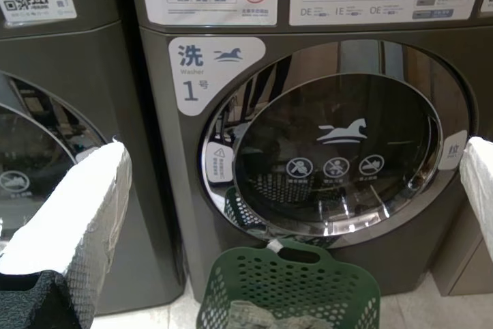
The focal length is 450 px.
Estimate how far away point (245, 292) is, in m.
1.17
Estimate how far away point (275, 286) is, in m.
1.14
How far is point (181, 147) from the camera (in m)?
0.84
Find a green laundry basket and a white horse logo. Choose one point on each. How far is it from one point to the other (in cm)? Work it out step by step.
Green laundry basket: pixel (327, 289), depth ≈ 111.9 cm
White horse logo: pixel (345, 134), depth ≈ 85.5 cm
Offset across the image ≈ 37.0 cm
Depth offset = 111.9 - 85.5 = 26.4 cm
Straight-line distance = sqrt(offset across the image^2 + depth offset^2) = sqrt(37.0^2 + 26.4^2) = 45.5 cm
